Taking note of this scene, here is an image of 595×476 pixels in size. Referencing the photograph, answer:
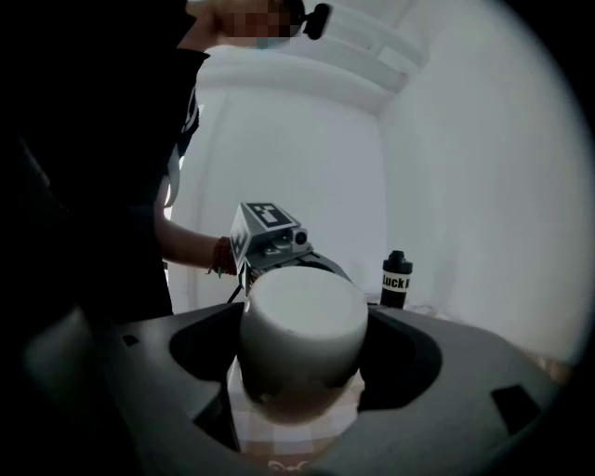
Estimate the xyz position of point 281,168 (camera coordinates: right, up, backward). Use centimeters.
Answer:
(-8.0, 30.9, -60.8)

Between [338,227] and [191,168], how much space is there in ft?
2.50

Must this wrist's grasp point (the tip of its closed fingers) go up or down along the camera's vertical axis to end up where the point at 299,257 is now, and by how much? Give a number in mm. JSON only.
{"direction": "up", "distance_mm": 24}

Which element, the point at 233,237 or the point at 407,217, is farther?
the point at 407,217

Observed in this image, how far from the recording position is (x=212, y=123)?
0.55 meters

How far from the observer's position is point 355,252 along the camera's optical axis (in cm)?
65.6

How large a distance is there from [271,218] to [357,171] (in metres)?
0.68

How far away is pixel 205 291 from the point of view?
0.51 metres

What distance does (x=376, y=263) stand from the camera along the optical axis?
2.209 ft

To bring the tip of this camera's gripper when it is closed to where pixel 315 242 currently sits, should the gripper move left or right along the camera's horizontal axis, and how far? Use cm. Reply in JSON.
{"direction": "right", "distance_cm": 8.4}

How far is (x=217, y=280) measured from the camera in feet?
1.70

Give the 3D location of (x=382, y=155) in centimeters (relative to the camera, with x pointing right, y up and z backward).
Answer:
(50.7, 48.1, -70.2)

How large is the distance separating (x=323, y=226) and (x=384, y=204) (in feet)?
1.27

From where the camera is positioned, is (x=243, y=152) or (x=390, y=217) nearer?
(x=243, y=152)

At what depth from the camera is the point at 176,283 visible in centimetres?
48.9

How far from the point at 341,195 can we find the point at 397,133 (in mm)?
505

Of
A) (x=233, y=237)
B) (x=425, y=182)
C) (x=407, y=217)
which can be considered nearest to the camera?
(x=233, y=237)

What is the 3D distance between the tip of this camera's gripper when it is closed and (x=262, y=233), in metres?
0.08

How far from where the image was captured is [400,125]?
0.54 meters

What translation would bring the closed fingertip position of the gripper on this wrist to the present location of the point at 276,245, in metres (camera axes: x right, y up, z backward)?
(-0.021, 0.040, -0.067)

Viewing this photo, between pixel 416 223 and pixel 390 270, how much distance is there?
335 millimetres

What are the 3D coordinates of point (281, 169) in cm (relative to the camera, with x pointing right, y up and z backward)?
(-8.0, 30.4, -60.8)

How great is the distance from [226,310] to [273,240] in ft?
0.35

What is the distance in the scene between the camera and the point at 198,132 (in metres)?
0.53

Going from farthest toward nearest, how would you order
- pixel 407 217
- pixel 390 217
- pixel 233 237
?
pixel 390 217
pixel 407 217
pixel 233 237

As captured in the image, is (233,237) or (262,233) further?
(233,237)

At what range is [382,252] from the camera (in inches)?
26.78
